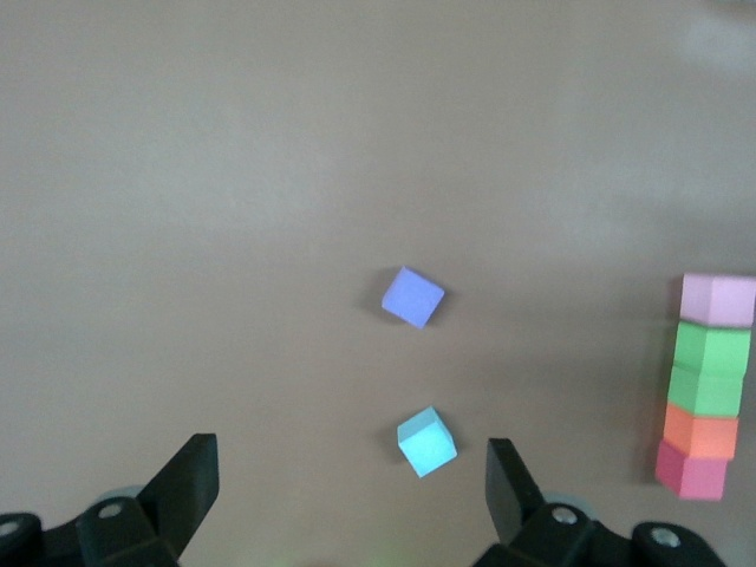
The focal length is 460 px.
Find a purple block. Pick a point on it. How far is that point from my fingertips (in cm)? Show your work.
Where the fingertips would meet: at (352, 461), depth ≈ 16.4 cm
Purple block: at (717, 300), depth ≈ 60.3 cm
Forward = object depth - fingertip depth = 60.3 - 16.4 = 43.9 cm
Right of the fingertips ≈ 45.7 cm
Down from the fingertips ≈ -4.6 cm
Total distance = √(forward² + right² + down²) = √(43.9² + 45.7² + (-4.6)²) = 63.5 cm
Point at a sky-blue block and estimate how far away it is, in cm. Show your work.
Position in the image: (427, 443)
Edges: (410, 418), (441, 466)
Size in pixels = √((441 - 410)² + (466 - 418)²) = 57 px
Actual size ≈ 7.9 cm
Distance from the camera = focal length × actual size / size in pixels = 460 × 7.9 / 57 = 63.8 cm
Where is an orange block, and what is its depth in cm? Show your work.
Position in the image: (706, 437)
Edges: (694, 456), (703, 418)
Size in pixels = √((703 - 694)² + (456 - 418)²) = 39 px
Actual size ≈ 5.5 cm
Distance from the camera = focal length × actual size / size in pixels = 460 × 5.5 / 39 = 64.9 cm
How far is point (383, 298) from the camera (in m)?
0.668
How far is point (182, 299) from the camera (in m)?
0.668
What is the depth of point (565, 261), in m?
0.662
